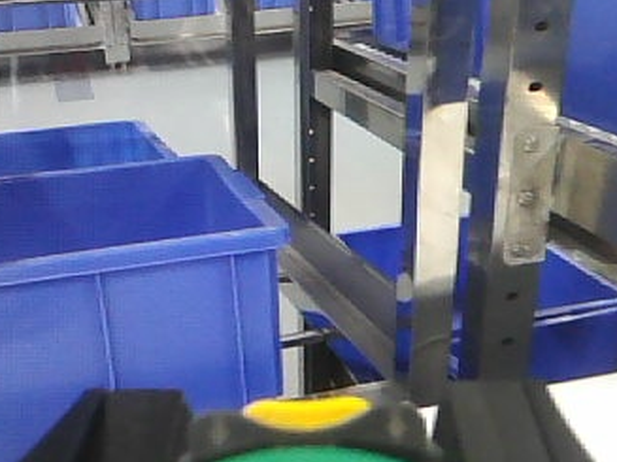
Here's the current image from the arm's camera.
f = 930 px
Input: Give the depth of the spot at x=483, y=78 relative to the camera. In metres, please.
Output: 0.767 m
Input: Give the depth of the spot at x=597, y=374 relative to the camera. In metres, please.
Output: 1.376 m
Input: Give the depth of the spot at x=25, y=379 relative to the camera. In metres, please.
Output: 0.696 m
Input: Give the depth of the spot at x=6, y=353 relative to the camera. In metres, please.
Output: 0.686 m
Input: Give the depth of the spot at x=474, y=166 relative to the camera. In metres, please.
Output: 0.810 m
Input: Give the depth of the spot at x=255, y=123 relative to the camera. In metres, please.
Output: 1.403 m
